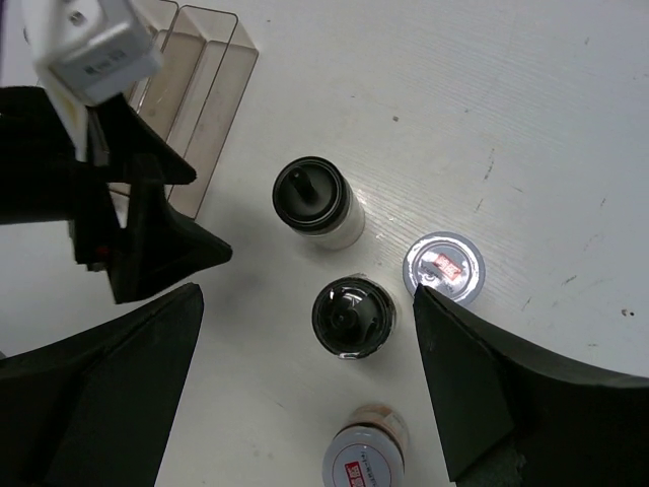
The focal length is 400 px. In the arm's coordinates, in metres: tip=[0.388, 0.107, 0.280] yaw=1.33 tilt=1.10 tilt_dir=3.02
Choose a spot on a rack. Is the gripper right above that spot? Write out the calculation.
Rack: at (204, 91)
Where the gripper would land: (363, 310)
Gap right in the image ≈ -0.209 m
Gap up in the image ≈ 0.273 m
Image right, in the arm's axes = (cos(yaw), sin(yaw)) = (cos(1.33), sin(1.33)) = (0.238, 0.971)
Image up, in the arm's axes = (-sin(yaw), cos(yaw)) = (-0.971, 0.238)
Move = gap right × image right + gap up × image up = -0.209 × (0.238, 0.971) + 0.273 × (-0.971, 0.238) = (-0.315, -0.138) m
Target = tip + move = (0.388, 0.107) + (-0.315, -0.138) = (0.073, -0.031) m
Length of the move = √((-0.315)² + (-0.138)²) = 0.344 m
Lined up (within 0.02 m)? 0.344 ≥ 0.02, so no
